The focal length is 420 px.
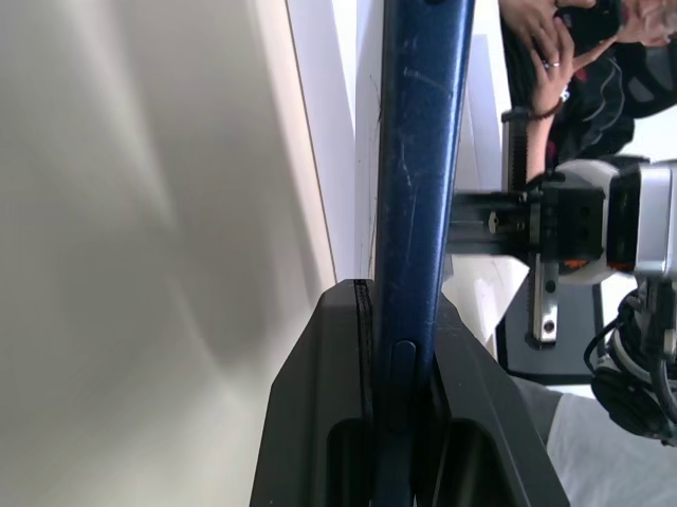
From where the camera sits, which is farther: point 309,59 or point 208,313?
point 309,59

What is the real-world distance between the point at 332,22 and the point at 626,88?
109.9cm

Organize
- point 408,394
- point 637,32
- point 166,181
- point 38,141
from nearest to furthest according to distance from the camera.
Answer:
point 408,394
point 38,141
point 166,181
point 637,32

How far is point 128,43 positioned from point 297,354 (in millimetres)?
90

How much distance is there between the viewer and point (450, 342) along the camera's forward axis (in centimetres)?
7.1

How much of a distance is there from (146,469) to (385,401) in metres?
0.074

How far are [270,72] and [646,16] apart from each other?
0.922 metres

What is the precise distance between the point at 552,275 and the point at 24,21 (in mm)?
211

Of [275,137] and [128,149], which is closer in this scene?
[128,149]

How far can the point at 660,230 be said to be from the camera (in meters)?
0.181

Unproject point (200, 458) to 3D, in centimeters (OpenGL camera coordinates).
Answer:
(-3.9, -5.7, -11.5)

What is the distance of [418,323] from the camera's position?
6.0cm

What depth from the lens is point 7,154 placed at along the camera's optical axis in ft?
0.268

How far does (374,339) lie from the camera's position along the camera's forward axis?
6.2cm

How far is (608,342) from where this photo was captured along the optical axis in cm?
33.4

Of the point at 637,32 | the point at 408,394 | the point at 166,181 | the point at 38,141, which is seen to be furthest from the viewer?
the point at 637,32

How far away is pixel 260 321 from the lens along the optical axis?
13.8cm

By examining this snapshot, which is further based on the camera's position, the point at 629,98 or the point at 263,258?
the point at 629,98

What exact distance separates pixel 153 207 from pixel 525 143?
19.6 centimetres

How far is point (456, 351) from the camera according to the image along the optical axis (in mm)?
69

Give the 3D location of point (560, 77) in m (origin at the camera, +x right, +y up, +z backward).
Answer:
(0.431, 0.347, -0.803)

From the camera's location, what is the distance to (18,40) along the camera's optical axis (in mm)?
83

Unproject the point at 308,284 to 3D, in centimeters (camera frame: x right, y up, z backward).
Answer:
(-1.2, -1.1, -16.1)
